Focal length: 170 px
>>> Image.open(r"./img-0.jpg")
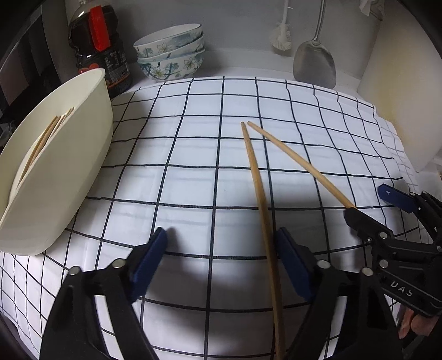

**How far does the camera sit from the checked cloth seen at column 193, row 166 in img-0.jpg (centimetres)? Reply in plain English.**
In camera coordinates, the checked cloth seen at column 193, row 166 in img-0.jpg has a depth of 15.4 cm.

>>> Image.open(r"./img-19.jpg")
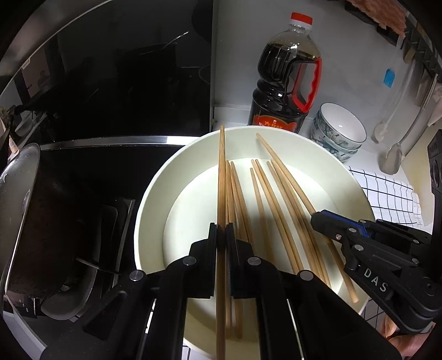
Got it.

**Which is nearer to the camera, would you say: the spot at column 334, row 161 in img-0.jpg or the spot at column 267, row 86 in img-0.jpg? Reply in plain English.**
Of the spot at column 267, row 86 in img-0.jpg and the spot at column 334, row 161 in img-0.jpg, the one nearer the lens is the spot at column 334, row 161 in img-0.jpg.

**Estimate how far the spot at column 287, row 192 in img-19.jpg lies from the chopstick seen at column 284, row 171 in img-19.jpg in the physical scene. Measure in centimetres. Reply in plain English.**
The chopstick seen at column 284, row 171 in img-19.jpg and the spot at column 287, row 192 in img-19.jpg sit about 3.0 cm from each other.

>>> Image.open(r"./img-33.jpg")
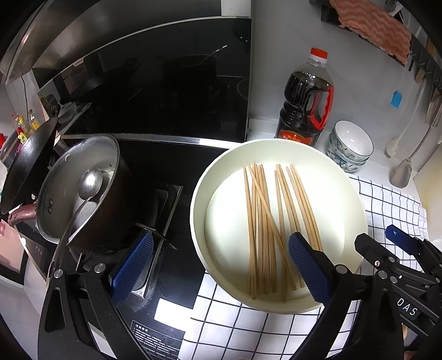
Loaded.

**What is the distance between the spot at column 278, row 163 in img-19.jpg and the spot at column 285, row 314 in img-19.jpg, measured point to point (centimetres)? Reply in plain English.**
The vector from the spot at column 278, row 163 in img-19.jpg to the spot at column 285, row 314 in img-19.jpg has a length of 22.4 cm.

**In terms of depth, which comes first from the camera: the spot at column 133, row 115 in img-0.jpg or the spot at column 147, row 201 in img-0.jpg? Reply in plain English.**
Of the spot at column 133, row 115 in img-0.jpg and the spot at column 147, row 201 in img-0.jpg, the camera is closer to the spot at column 147, row 201 in img-0.jpg.

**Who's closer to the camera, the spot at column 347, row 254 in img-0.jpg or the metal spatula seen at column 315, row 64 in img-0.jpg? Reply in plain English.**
Of the spot at column 347, row 254 in img-0.jpg and the metal spatula seen at column 315, row 64 in img-0.jpg, the camera is closer to the spot at column 347, row 254 in img-0.jpg.

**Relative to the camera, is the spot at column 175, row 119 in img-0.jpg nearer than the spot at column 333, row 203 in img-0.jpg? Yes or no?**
no

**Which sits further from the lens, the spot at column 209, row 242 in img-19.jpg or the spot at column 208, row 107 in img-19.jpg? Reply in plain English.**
Comparing the spot at column 208, row 107 in img-19.jpg with the spot at column 209, row 242 in img-19.jpg, the object at greater depth is the spot at column 208, row 107 in img-19.jpg.

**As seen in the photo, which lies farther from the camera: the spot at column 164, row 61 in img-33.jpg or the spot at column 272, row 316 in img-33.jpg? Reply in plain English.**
Checking the spot at column 164, row 61 in img-33.jpg against the spot at column 272, row 316 in img-33.jpg, the farther from the camera turns out to be the spot at column 164, row 61 in img-33.jpg.

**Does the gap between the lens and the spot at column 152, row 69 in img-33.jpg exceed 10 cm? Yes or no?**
yes

